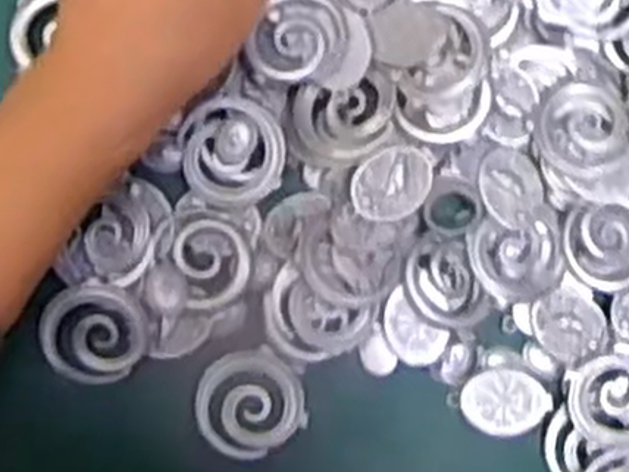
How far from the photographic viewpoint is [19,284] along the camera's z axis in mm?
397

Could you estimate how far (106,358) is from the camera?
0.437 meters

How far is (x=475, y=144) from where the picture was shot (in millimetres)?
441

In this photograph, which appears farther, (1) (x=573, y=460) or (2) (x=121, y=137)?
(1) (x=573, y=460)

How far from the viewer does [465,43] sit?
0.429 m

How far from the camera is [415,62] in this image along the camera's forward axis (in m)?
0.438

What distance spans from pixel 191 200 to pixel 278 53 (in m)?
0.063

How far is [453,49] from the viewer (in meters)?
0.431

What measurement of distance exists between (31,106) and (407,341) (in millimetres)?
159

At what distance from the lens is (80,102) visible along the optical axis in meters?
0.390

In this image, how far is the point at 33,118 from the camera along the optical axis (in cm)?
39.0

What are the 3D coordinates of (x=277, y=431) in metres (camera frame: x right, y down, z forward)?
(-0.014, 0.073, 0.438)

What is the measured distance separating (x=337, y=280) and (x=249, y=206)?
0.142ft

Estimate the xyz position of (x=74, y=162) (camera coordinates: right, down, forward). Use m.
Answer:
(-0.079, -0.024, 0.391)

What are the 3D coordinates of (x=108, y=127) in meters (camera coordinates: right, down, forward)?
(-0.068, -0.036, 0.392)

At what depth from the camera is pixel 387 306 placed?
43.6 centimetres

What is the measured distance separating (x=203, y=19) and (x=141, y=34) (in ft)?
0.069

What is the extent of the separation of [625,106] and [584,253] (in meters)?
0.058

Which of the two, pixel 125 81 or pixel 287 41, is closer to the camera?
pixel 125 81

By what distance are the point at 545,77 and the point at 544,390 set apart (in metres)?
0.121

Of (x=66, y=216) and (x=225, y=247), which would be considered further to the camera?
(x=225, y=247)
